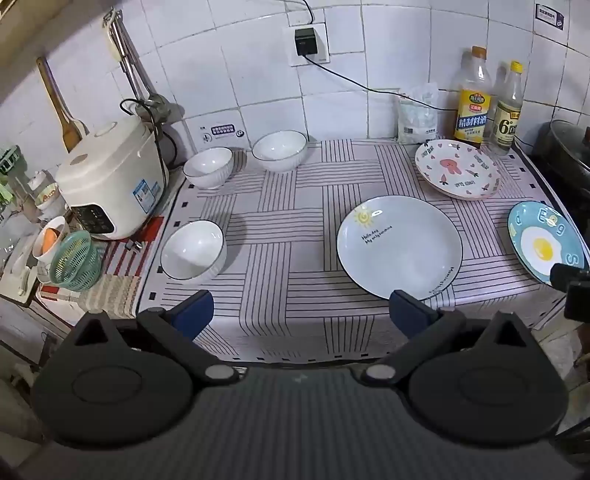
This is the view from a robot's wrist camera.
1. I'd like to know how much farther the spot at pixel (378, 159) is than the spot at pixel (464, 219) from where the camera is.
~14.0 cm
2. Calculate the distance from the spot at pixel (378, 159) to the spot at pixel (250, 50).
~36.8 cm
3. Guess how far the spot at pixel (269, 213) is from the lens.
~52.7 cm
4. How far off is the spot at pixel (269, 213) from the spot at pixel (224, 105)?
~29.5 cm
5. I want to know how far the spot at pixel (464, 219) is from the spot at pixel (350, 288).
~25.5 cm
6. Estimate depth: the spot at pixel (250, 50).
~49.0 cm
